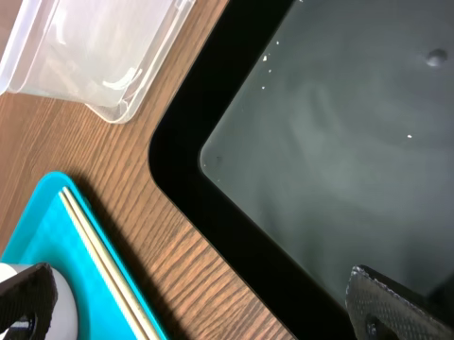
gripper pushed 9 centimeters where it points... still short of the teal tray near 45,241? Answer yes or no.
Yes.
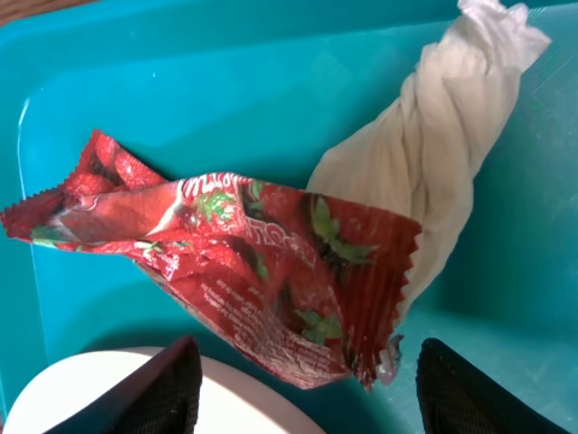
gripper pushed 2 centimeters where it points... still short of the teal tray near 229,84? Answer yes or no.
Yes.
